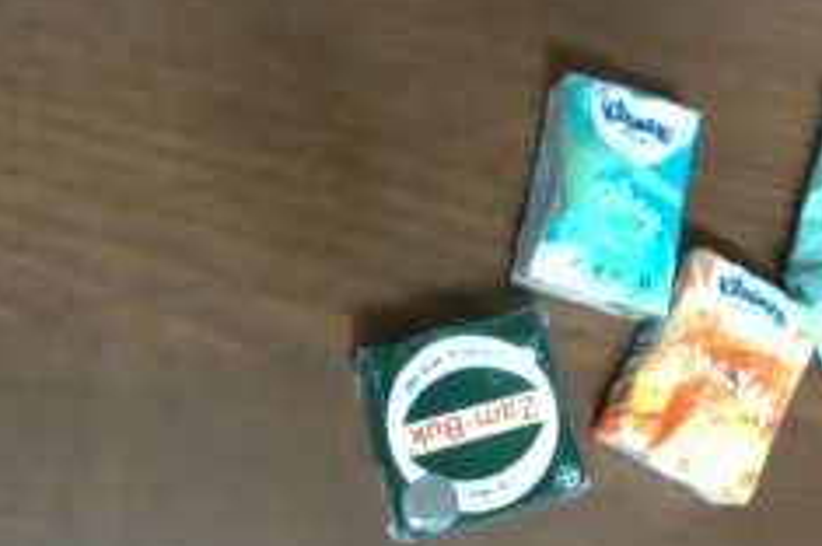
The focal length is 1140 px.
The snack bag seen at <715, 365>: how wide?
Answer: Approximately 5.3 cm
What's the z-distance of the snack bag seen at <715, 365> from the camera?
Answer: Approximately 37.6 cm
